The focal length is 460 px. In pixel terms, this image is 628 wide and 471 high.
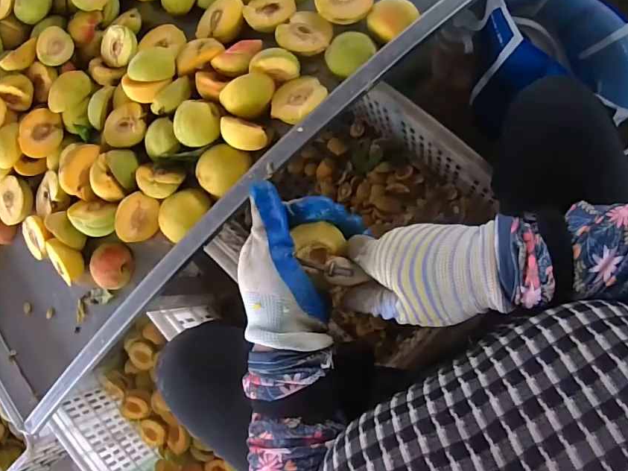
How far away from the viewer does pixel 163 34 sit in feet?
1.813

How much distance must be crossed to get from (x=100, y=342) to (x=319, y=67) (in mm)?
421

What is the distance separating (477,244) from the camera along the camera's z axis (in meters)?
0.308

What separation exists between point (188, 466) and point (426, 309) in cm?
78.7

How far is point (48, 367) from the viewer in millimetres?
589

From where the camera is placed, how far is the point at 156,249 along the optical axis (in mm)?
565

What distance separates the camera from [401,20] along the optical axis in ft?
1.567

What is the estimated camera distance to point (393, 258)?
333 millimetres

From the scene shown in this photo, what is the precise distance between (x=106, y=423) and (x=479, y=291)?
87.2cm

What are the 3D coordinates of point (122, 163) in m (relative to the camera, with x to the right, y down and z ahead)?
(-0.233, -0.094, 0.529)

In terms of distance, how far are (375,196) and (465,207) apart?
166 millimetres

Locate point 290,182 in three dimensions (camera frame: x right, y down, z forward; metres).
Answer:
(-0.048, -0.109, 0.951)

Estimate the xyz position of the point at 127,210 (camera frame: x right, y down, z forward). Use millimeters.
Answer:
(-221, -34, 516)

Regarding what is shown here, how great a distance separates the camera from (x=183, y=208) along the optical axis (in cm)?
51.2

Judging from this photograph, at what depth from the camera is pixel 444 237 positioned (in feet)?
1.069

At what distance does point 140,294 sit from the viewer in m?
0.497
